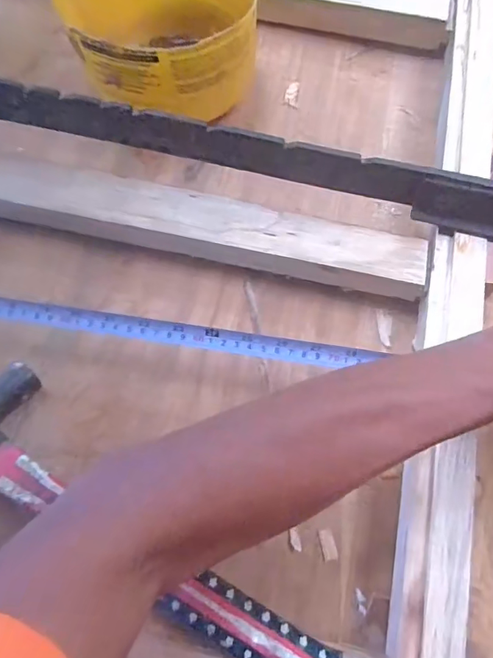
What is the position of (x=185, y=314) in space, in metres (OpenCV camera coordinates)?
(-0.051, -0.013, 0.399)

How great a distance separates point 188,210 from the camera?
1.275ft

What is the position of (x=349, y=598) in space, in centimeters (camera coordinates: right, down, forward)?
(7.4, 19.1, 31.9)

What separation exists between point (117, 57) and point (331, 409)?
33.4 centimetres

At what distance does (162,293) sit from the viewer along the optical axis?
41.0 centimetres

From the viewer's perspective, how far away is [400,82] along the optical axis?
475 millimetres

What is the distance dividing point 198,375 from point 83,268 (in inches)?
5.70

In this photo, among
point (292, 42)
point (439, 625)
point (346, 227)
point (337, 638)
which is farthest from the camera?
point (292, 42)

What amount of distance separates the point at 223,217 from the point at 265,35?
0.258 metres

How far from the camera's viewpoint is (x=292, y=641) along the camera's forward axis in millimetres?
258

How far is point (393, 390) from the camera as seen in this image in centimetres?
21.0

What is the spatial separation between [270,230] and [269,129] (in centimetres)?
14.2

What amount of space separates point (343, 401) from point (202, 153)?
0.261m

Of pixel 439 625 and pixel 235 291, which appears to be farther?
pixel 235 291

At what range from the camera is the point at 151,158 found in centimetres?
45.3

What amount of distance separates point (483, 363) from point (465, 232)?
0.183m

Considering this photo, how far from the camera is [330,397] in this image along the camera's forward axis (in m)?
0.212

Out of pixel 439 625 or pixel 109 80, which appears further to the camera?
pixel 109 80

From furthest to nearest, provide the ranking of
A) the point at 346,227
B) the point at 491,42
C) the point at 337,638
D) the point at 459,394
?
the point at 491,42, the point at 346,227, the point at 337,638, the point at 459,394

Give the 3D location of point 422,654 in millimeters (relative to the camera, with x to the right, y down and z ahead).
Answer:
(107, 198, 269)

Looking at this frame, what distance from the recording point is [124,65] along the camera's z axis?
38.5 centimetres

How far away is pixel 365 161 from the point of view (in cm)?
34.4

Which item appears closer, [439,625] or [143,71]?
[439,625]
